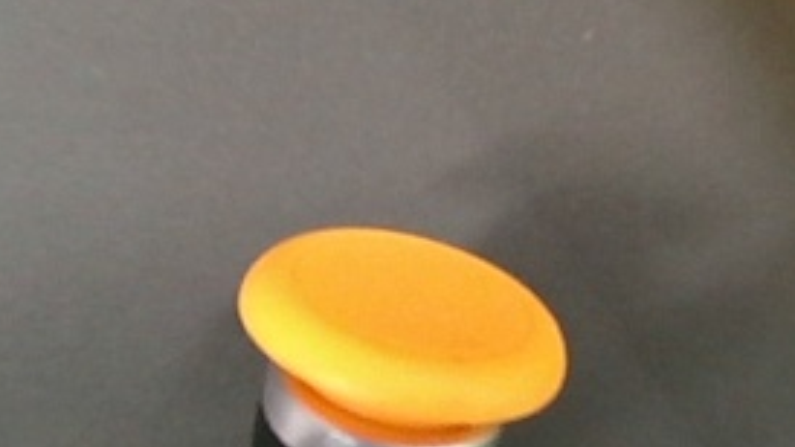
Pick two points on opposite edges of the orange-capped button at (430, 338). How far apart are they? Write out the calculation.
True span ≈ 4.0 cm
Edges: (241, 284), (562, 376)
Apparent span = √((562 - 241)² + (376 - 284)²) = 334 px
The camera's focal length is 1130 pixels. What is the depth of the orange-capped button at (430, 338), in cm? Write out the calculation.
Depth = focal length · true span / apparent span = 1130 · 4.0 / 334 = 13.5 cm
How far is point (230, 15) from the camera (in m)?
0.169
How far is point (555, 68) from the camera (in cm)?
16.9
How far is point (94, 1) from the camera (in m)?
0.169
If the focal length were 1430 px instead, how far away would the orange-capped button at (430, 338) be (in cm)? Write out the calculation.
Depth = focal length · true span / apparent span = 1430 · 4.0 / 334 = 17.1 cm
